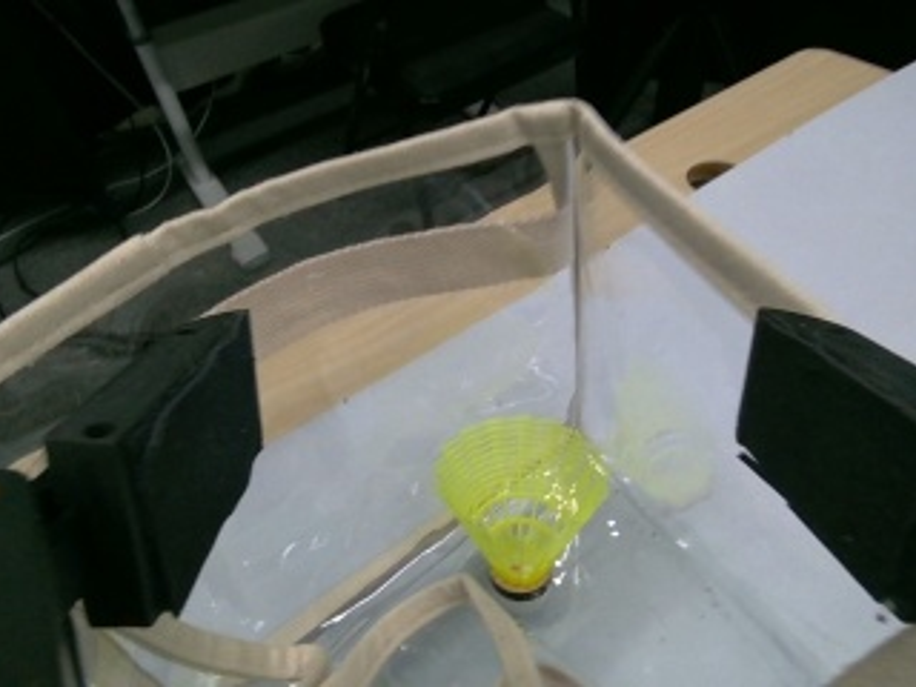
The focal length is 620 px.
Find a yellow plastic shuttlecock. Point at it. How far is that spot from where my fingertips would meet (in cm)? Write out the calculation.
Where the fingertips would meet: pixel (513, 354), depth ≈ 11.2 cm
Yellow plastic shuttlecock: pixel (522, 485), depth ≈ 24.6 cm
Forward = object depth − fingertip depth = 24.6 − 11.2 = 13.4 cm
Right of the fingertips ≈ 1.5 cm
Down from the fingertips ≈ 5.4 cm
Distance = √(forward² + right² + down²) = √(13.4² + 1.5² + 5.4²) = 14.5 cm
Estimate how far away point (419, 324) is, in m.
0.381
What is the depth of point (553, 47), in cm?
114.1
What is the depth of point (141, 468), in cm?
6.6
